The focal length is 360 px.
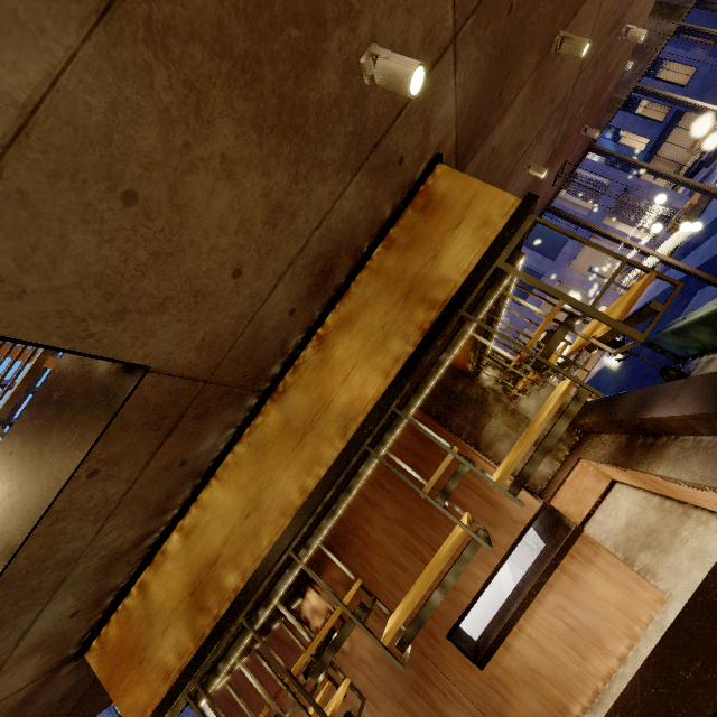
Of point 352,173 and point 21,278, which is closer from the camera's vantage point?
point 21,278

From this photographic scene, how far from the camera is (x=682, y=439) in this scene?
4.57 meters

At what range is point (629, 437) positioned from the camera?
6035mm

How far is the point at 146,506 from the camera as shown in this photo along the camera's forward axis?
283cm

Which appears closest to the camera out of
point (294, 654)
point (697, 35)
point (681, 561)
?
point (681, 561)

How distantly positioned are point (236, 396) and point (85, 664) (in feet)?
10.8

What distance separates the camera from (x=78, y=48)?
112cm

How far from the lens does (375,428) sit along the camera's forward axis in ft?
9.97

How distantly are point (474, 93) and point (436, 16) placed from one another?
109 cm

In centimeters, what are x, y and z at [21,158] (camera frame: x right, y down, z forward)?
(-108, -64, 115)

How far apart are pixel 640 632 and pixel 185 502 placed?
5.47m

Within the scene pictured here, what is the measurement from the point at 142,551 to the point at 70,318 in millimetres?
2585

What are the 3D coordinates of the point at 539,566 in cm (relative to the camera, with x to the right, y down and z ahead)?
(245, 282, 486)

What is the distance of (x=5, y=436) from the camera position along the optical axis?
225 centimetres

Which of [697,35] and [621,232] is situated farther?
[621,232]

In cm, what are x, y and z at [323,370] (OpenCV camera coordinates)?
(-32, 11, 322)

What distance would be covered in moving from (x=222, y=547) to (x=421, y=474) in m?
3.06

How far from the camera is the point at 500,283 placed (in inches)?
126

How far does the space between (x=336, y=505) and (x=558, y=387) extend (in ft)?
7.21

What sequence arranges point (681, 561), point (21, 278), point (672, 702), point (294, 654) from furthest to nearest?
point (294, 654) > point (681, 561) > point (672, 702) > point (21, 278)

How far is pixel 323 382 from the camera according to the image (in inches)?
126

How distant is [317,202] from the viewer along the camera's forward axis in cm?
238

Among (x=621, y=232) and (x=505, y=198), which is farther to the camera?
(x=621, y=232)
